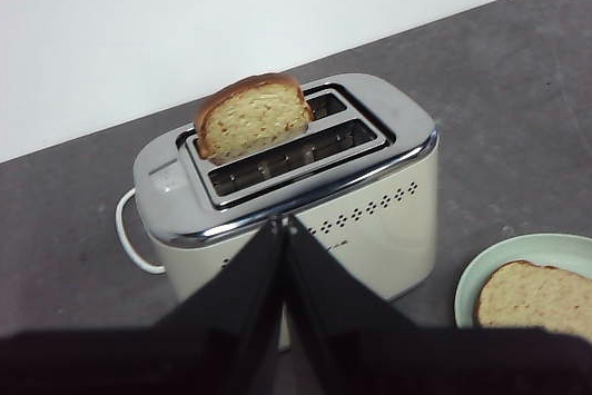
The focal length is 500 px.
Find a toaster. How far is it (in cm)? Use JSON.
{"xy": [364, 207], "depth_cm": 39.4}
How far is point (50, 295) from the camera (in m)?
0.571
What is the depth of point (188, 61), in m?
0.844
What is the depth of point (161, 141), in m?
0.462
